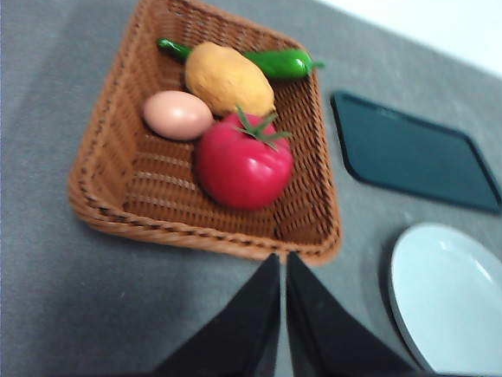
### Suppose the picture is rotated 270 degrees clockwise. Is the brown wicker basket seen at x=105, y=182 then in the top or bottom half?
bottom

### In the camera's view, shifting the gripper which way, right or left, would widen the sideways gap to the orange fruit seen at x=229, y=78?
right

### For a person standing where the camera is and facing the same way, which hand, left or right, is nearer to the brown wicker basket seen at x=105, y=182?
left

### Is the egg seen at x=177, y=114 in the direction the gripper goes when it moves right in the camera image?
no

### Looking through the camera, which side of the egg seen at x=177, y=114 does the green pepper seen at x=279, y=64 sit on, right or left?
right

